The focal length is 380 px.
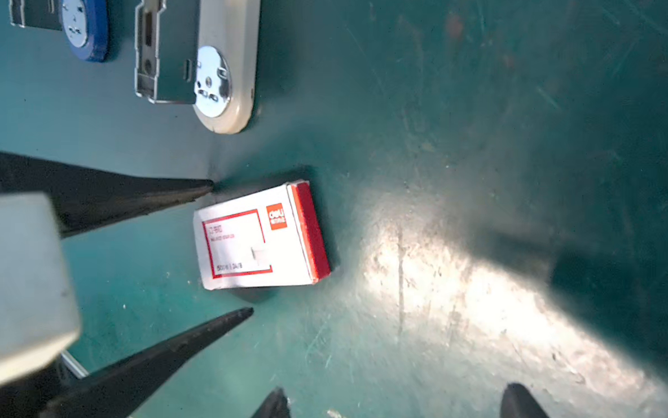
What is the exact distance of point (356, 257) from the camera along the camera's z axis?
15.2cm

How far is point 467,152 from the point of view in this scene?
11.5cm

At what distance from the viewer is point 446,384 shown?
0.14 m

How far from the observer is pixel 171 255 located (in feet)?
0.81

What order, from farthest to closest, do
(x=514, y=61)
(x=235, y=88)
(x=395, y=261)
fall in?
(x=235, y=88), (x=395, y=261), (x=514, y=61)

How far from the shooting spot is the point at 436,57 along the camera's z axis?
115 millimetres

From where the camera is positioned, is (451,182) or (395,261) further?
(395,261)

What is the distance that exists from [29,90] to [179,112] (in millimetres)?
197

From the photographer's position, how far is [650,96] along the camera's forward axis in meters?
0.08

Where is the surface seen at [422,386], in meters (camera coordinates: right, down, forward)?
(0.035, 0.064, 0.146)

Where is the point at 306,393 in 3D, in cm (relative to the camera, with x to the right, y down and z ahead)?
(-1.1, 8.3, 19.2)

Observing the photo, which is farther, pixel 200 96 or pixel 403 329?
pixel 200 96

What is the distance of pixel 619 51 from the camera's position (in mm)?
84

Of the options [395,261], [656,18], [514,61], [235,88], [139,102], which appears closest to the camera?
[656,18]

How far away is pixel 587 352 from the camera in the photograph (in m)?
0.10

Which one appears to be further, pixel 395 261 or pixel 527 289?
pixel 395 261

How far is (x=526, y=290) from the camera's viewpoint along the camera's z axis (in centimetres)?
11.2

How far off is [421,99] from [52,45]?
0.933 feet

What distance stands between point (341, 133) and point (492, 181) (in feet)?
0.20

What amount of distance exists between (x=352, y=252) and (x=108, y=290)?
24.0 centimetres

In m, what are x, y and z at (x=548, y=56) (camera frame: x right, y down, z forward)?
(0.059, -0.039, 0.095)

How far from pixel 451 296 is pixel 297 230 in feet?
0.21

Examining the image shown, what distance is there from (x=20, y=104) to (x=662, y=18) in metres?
0.43
